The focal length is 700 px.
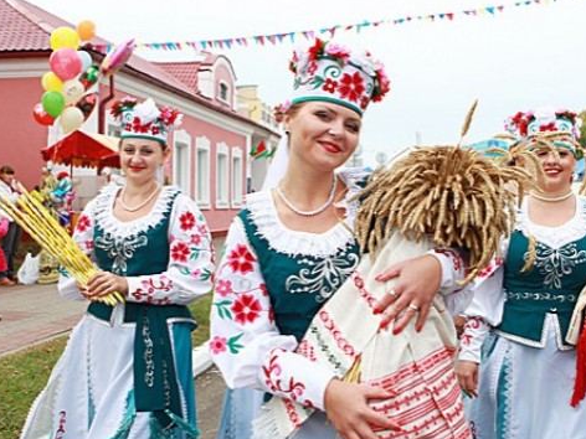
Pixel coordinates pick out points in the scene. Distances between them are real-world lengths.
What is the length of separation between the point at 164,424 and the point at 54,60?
414 inches

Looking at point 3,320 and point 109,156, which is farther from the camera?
point 109,156

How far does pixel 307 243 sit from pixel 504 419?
6.04 ft

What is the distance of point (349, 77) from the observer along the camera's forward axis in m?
1.96

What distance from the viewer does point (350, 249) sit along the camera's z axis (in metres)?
1.96

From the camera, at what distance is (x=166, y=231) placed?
3.44 metres

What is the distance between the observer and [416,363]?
1.71 meters

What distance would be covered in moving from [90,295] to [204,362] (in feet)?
12.1

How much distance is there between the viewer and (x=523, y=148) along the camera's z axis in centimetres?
244

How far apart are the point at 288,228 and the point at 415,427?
65 centimetres

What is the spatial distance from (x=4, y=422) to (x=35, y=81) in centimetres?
1246

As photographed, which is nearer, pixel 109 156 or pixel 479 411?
pixel 479 411

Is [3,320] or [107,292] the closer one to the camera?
[107,292]

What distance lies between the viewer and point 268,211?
2.05 m

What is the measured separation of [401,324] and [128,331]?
198 centimetres

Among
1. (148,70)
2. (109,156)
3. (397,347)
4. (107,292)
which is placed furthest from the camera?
(148,70)

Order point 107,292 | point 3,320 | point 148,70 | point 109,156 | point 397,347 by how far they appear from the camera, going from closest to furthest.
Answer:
point 397,347 → point 107,292 → point 3,320 → point 109,156 → point 148,70

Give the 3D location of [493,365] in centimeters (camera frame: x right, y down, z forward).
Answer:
(96, 70, 337)

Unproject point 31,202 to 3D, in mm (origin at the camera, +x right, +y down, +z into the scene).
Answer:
(-1306, -84, 3497)

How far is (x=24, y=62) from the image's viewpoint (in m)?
15.5

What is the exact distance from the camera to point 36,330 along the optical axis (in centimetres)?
786

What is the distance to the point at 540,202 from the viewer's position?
3.37m

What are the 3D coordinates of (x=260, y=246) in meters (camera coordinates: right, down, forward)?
(-0.09, 0.08, 1.98)
